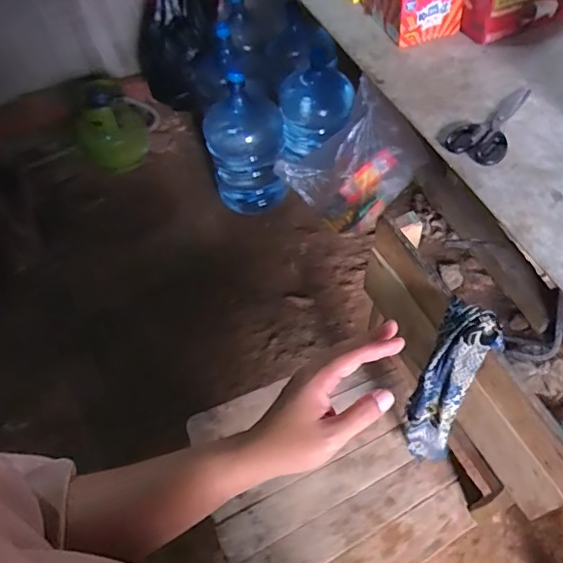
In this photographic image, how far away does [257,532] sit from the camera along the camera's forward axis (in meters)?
0.82

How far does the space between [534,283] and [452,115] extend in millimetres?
820

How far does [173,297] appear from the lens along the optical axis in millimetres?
1787

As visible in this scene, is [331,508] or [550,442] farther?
[331,508]

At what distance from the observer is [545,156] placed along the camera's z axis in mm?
648

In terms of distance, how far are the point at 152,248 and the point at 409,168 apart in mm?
1162

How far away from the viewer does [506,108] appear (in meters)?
0.71

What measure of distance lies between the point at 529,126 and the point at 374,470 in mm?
611

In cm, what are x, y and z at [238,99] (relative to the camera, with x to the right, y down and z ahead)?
(-13.9, -59.6, 158.9)

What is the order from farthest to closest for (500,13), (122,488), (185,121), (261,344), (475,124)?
(185,121)
(261,344)
(500,13)
(475,124)
(122,488)

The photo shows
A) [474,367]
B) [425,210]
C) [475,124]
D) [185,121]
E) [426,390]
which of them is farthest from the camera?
[185,121]

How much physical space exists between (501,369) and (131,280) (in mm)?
1496

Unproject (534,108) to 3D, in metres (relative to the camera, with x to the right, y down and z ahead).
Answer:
(0.384, -0.262, 0.707)

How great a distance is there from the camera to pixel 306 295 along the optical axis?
5.396 feet

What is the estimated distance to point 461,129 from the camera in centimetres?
70.2

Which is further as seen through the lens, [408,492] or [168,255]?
[168,255]

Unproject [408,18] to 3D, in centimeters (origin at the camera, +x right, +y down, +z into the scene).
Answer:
(22.2, -45.9, 82.3)

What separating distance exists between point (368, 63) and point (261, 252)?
941 millimetres

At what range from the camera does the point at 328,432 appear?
358 millimetres

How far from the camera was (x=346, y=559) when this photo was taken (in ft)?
2.58

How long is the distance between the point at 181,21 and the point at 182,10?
0.234 feet

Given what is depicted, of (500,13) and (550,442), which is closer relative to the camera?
(550,442)

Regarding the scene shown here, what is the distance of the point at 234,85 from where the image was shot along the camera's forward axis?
1573mm
